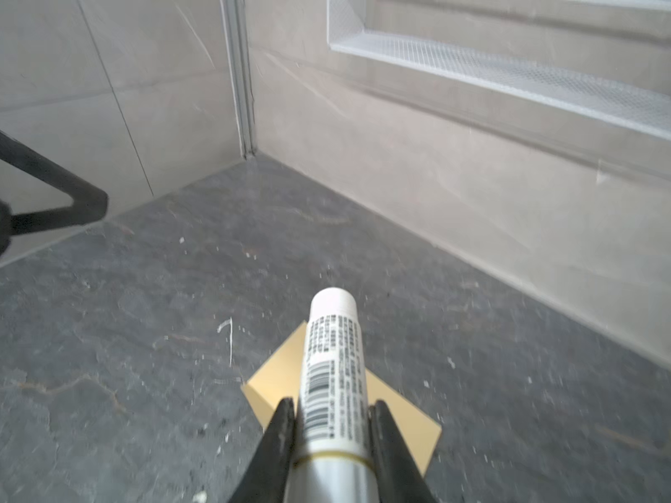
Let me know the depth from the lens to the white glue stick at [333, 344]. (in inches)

4.1 in

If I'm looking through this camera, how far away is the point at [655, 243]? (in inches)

15.6 in

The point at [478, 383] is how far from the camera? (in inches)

15.1 in

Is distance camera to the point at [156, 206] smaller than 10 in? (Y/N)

N

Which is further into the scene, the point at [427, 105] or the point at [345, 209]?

The point at [345, 209]

